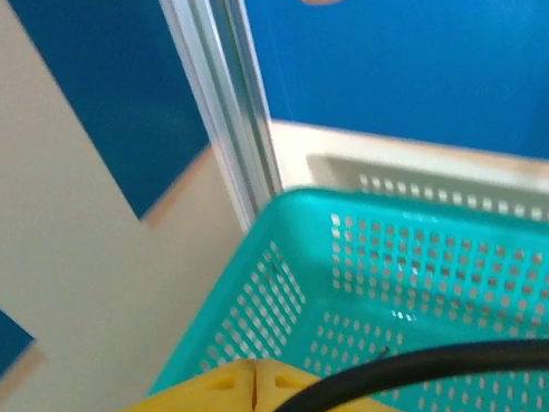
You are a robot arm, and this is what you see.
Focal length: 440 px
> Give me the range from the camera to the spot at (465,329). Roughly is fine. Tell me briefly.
From the viewpoint of this photo, the spot at (465,329) is 34 cm away.
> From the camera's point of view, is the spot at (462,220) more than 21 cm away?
yes
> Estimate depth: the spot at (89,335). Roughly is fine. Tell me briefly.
Along the camera's viewing axis, the spot at (89,335) is 31 cm out.
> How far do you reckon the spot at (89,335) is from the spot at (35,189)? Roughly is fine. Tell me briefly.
Measured in 3D, the distance from the spot at (89,335) to the spot at (35,189) is 12 cm.
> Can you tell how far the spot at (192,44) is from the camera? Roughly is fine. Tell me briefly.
Relative to the camera, the spot at (192,44) sits at a depth of 32 cm.
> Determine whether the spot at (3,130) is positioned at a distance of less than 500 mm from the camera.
yes
